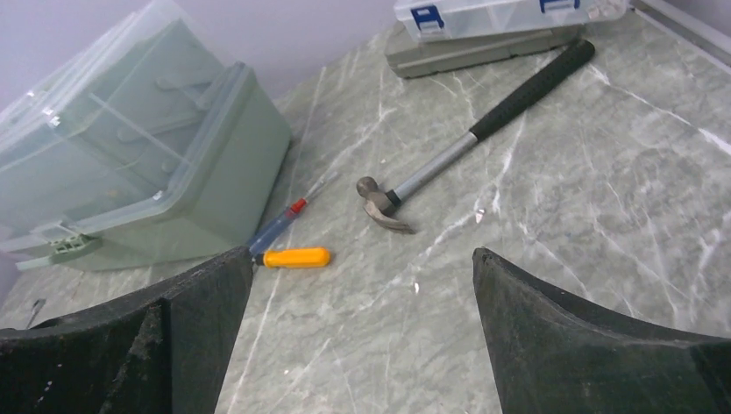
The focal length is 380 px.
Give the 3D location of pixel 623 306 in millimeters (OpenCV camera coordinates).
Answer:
(150, 58, 215)

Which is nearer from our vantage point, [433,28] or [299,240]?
[433,28]

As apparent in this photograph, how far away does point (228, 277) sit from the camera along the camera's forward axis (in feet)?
0.42

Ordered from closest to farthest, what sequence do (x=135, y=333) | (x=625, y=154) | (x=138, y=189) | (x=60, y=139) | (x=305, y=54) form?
(x=135, y=333), (x=625, y=154), (x=60, y=139), (x=138, y=189), (x=305, y=54)

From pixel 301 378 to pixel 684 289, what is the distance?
0.26 meters

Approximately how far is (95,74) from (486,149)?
339 mm

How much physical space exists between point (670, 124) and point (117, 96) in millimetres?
436

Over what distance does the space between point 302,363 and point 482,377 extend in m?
0.15

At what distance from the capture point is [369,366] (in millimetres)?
279

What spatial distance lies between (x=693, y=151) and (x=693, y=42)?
111mm

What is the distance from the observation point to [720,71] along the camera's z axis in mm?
262

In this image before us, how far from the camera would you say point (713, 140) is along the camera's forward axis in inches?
9.42

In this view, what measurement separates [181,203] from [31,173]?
13.7 centimetres

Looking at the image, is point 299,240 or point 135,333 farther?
point 299,240

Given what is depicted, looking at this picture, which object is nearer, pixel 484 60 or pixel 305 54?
pixel 484 60

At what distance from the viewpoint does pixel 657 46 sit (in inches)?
11.82

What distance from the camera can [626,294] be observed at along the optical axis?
21.8 centimetres

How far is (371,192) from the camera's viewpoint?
358mm

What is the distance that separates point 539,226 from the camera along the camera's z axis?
10.60 inches

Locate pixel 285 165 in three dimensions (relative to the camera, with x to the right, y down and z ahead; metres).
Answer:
(-0.104, -0.054, 0.497)

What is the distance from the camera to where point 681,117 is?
258mm

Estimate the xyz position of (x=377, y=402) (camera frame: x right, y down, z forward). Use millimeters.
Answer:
(8, 134, 261)

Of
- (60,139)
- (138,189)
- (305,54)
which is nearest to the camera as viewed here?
(60,139)
